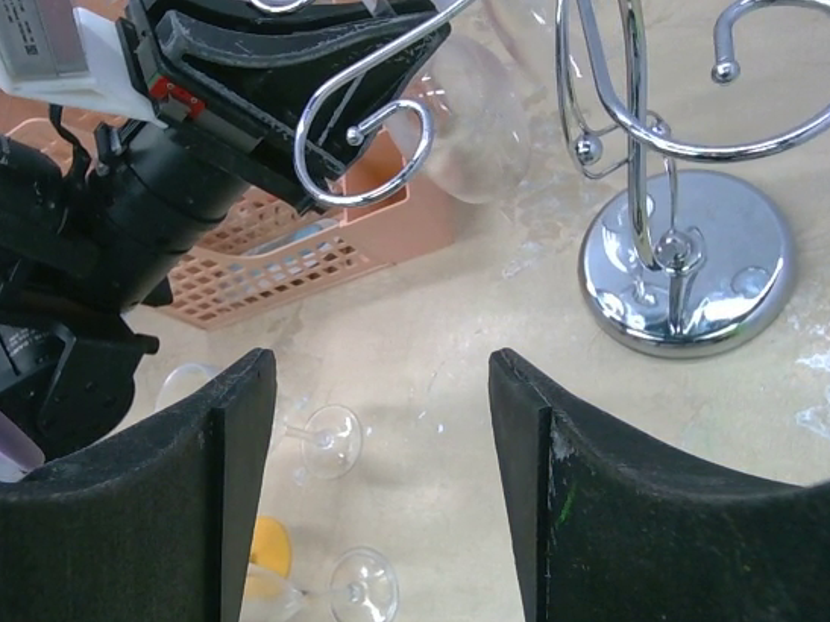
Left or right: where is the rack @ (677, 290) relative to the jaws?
right

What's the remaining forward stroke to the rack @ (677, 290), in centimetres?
around 18.9 cm

